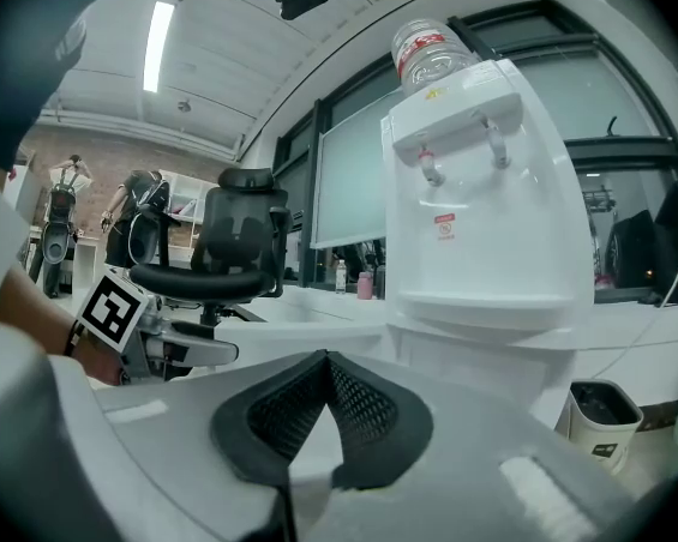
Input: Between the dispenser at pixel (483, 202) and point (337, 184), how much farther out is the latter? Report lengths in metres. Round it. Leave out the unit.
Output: 1.21
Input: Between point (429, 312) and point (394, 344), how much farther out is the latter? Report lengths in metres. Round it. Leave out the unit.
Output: 0.08
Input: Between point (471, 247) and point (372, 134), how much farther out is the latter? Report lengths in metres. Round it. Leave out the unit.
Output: 0.96
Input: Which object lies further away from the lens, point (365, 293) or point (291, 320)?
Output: point (291, 320)
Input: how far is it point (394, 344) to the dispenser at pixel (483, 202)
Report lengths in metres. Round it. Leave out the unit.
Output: 0.27
